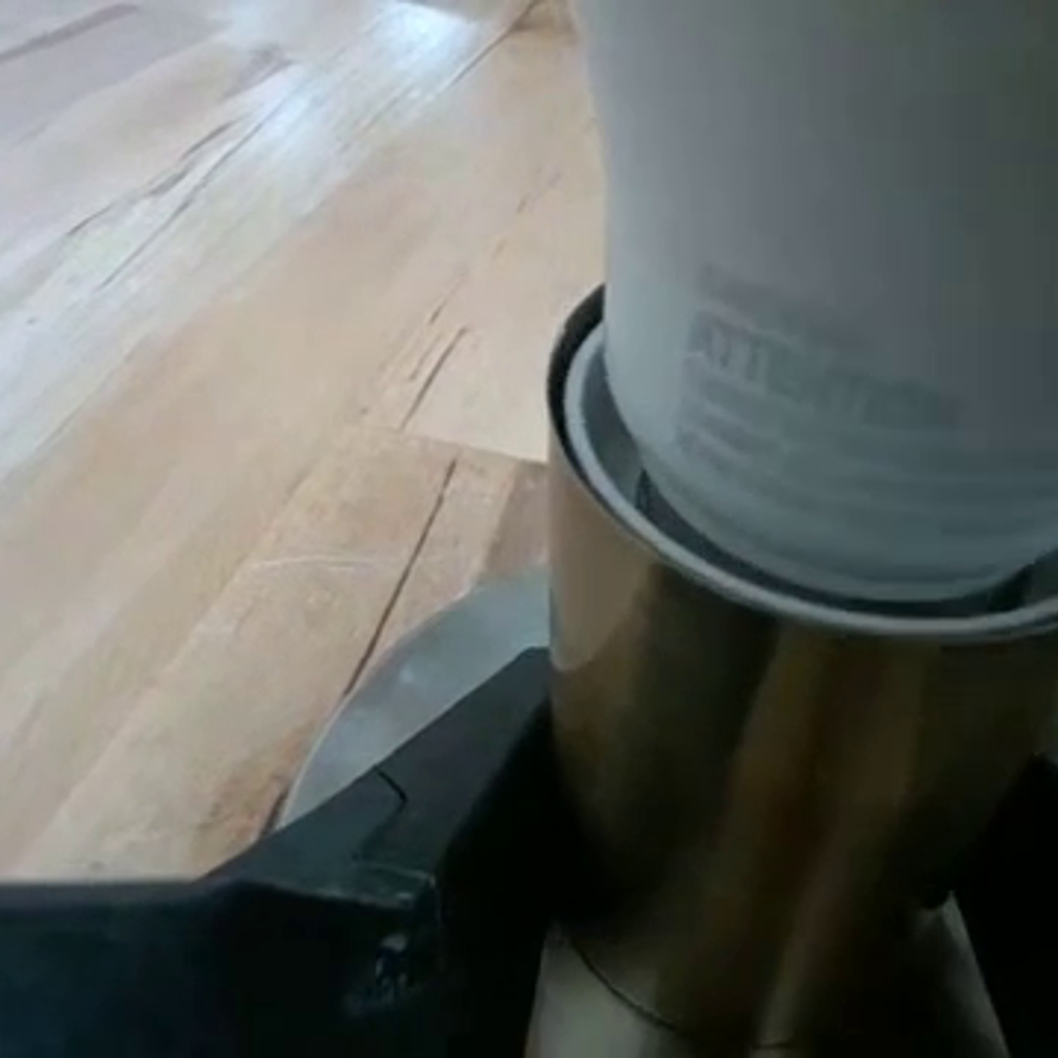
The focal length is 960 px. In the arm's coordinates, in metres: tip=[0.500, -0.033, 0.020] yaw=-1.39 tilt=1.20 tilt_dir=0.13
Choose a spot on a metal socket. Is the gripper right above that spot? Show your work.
Metal socket: at (806, 794)
Spot straight below the gripper: (722, 823)
Offset right in the image ≈ -0.004 m
Offset up in the image ≈ -0.032 m, after correcting for the viewing angle (in raw pixels, the point is above the landing spot)
Image right, in the arm's axes = (cos(yaw), sin(yaw)) = (cos(-1.39), sin(-1.39)) = (0.180, -0.984)
Image up, in the arm's axes = (-sin(yaw), cos(yaw)) = (0.984, 0.180)
Move = offset right · image right + offset up · image up = -0.004 · (0.180, -0.984) + (-0.032) · (0.984, 0.180) = (-0.032, -0.002) m
New position = tip + move = (0.500, -0.033) + (-0.032, -0.002) = (0.468, -0.035) m
Distance to move = √((-0.032)² + (-0.002)²) = 0.032 m
Lined up (within 0.02 m)? 0.032 ≥ 0.02, so no
